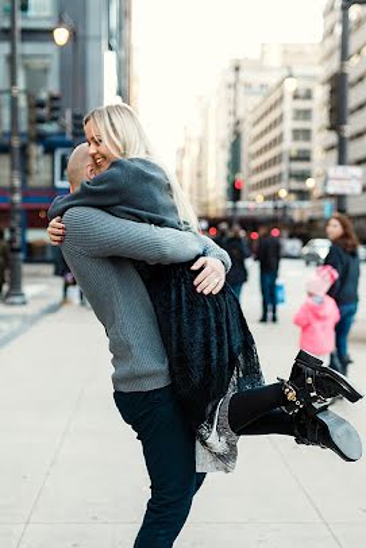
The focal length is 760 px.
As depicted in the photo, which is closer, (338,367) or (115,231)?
(115,231)

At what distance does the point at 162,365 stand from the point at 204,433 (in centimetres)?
31

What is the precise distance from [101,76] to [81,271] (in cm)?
3227

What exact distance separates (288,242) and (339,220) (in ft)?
165

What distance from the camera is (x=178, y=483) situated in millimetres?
2762

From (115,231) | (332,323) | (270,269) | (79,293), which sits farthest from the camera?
(79,293)

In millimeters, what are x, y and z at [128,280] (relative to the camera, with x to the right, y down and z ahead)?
(-193, 22, 2731)

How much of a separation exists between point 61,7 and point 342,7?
23586 millimetres

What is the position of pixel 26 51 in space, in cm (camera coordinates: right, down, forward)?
(-683, -968, 3348)

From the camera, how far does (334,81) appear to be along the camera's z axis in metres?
12.7

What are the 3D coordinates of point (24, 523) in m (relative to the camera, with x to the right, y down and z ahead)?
(-0.87, 1.37, 4.19)

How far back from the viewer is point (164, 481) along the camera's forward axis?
2.75m

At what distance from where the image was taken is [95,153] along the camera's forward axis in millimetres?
2881

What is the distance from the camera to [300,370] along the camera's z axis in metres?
2.85

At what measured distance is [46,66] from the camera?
3359cm

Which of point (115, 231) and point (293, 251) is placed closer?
point (115, 231)

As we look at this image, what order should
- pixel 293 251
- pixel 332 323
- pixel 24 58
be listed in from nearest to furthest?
1. pixel 332 323
2. pixel 24 58
3. pixel 293 251

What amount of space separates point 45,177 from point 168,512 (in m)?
32.9

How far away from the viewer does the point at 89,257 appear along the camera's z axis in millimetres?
2714

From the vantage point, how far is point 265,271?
47.1ft

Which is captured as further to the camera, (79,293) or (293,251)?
(293,251)

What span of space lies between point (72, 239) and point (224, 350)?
2.17 ft

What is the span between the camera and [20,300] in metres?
16.9
